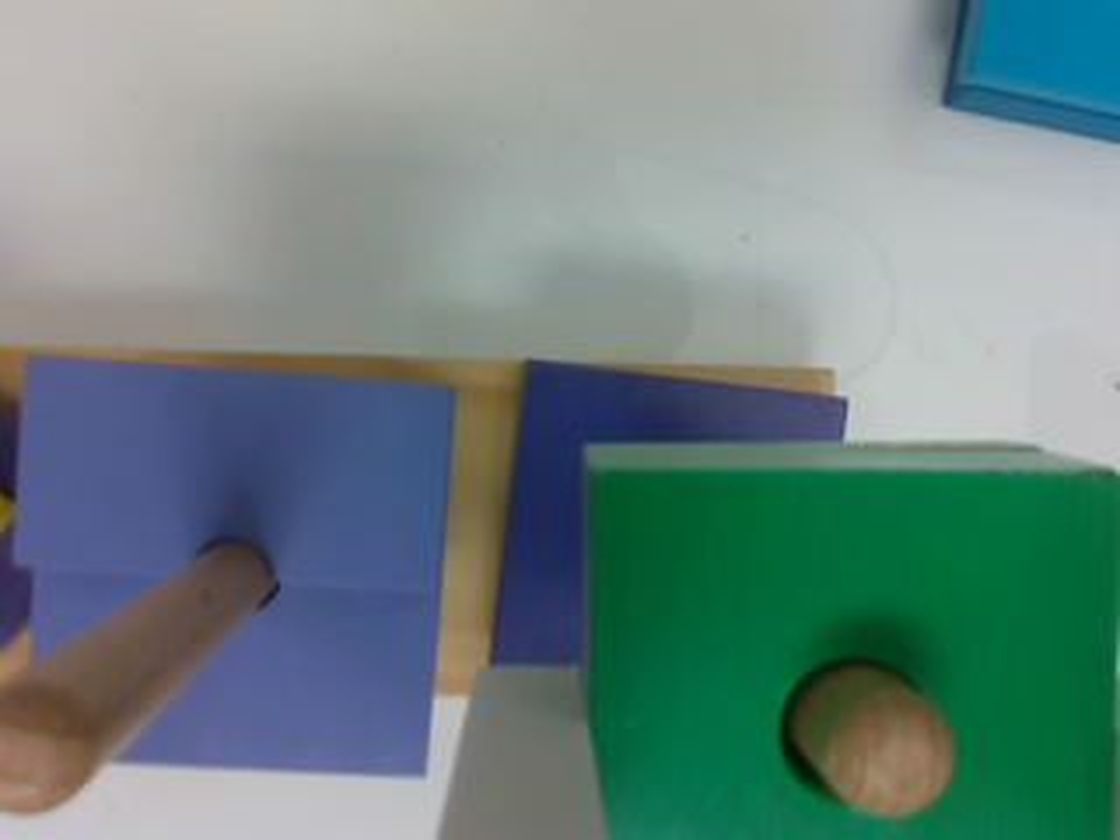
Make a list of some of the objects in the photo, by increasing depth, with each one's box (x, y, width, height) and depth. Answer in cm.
1. wooden peg stacking toy: [0, 542, 276, 270], 10.7 cm
2. purple wooden block: [18, 357, 434, 417], 19.6 cm
3. blue block: [35, 570, 403, 204], 20.8 cm
4. purple wooden block: [0, 402, 32, 249], 24.7 cm
5. purple wooden block: [490, 360, 357, 305], 25.9 cm
6. blue block: [945, 0, 175, 140], 27.8 cm

